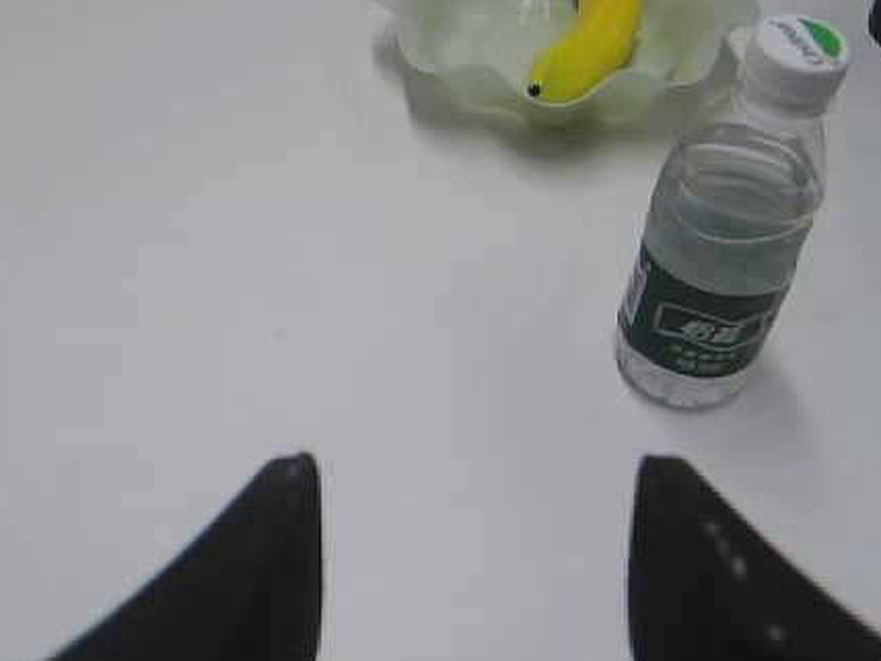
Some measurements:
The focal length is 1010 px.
- What gripper opening do I need for the bottle?
- 5.3 centimetres
- The bottle — depth?
- 34.3 centimetres
